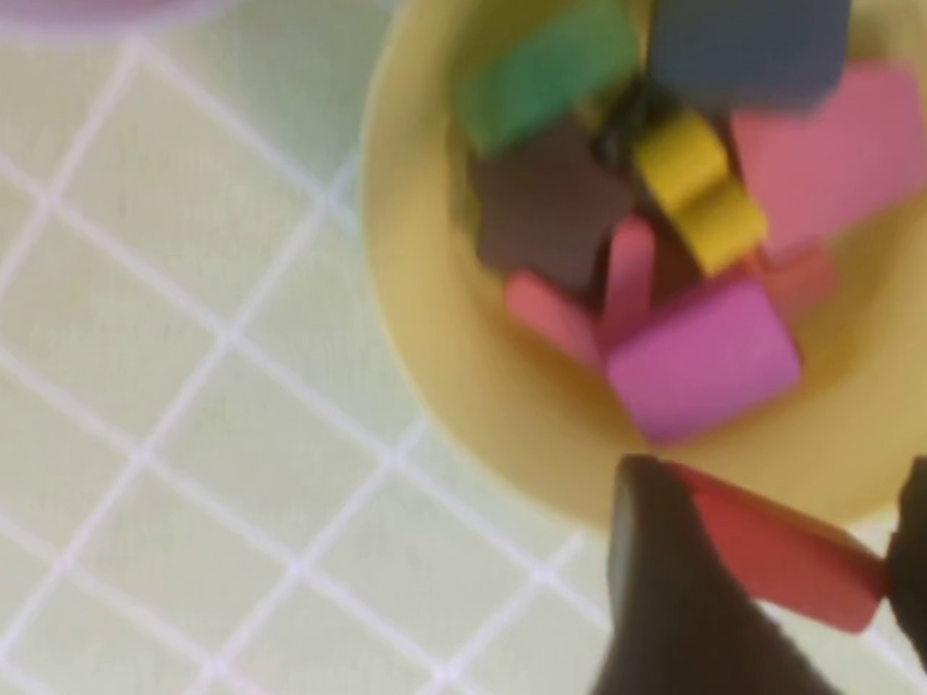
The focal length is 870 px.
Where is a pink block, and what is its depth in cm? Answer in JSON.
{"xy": [716, 354], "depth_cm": 18.1}
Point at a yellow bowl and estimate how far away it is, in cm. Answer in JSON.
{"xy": [829, 449], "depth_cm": 20.0}
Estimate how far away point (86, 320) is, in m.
0.214
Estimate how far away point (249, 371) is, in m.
0.214
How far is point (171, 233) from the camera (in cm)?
20.4
